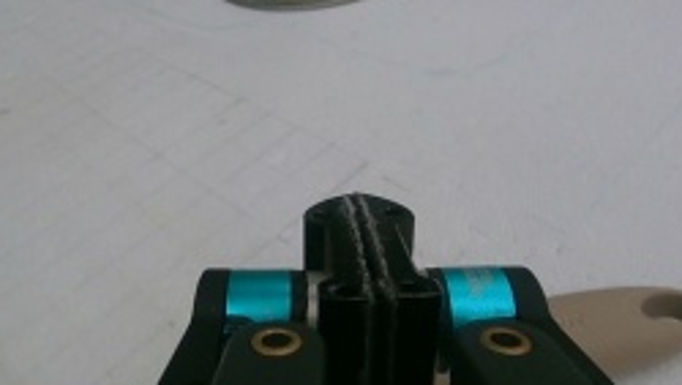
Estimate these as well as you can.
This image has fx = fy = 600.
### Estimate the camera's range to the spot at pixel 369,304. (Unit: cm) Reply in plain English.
Along the camera's viewing axis, the spot at pixel 369,304 is 7.3 centimetres out.

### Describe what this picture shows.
A black gripper with two teal bands is over a pale, lightly marked surface, with a beige object partly visible at the lower right and the edge of another object at the top.

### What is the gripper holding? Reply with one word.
Nothing

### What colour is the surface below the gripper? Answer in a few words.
White or light grey.

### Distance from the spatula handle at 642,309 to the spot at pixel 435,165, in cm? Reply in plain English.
The spot at pixel 435,165 and the spatula handle at 642,309 sit about 9.1 centimetres from each other.

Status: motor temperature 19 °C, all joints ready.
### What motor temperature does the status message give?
The motor temperature is 19 °C.

